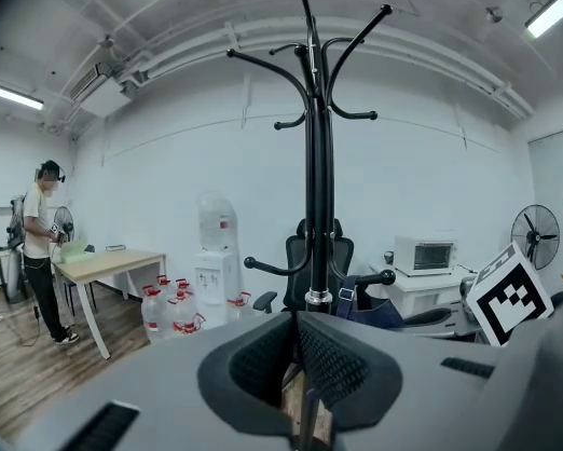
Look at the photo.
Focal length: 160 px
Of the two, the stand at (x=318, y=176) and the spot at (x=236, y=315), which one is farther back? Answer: The spot at (x=236, y=315).
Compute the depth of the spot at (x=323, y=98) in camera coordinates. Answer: ~0.3 meters.
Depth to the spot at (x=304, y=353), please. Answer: ~0.1 meters.
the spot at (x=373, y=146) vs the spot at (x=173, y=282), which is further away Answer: The spot at (x=173, y=282).
